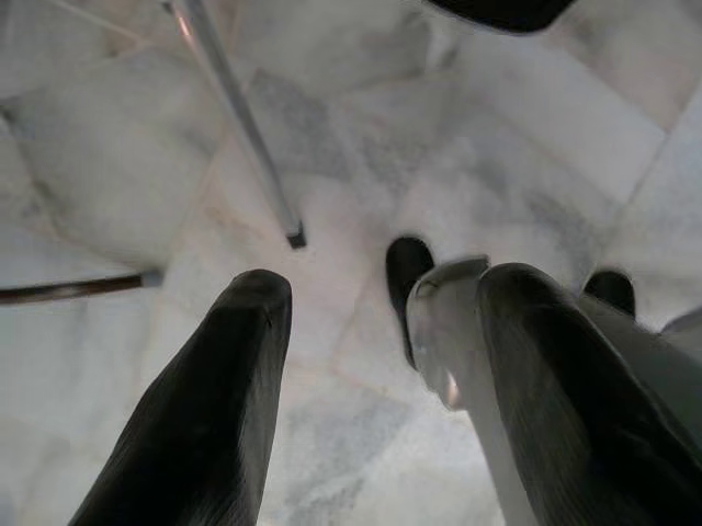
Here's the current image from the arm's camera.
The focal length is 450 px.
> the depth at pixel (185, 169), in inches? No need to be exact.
The depth is 25 in.
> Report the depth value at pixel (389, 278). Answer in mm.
Roughly 622 mm.
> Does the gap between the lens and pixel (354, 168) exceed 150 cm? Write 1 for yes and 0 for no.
0
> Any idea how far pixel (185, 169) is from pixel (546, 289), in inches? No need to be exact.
approx 25 in
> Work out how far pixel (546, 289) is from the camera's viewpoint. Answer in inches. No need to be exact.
I'd estimate 3 in.
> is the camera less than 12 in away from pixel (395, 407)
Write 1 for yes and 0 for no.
0
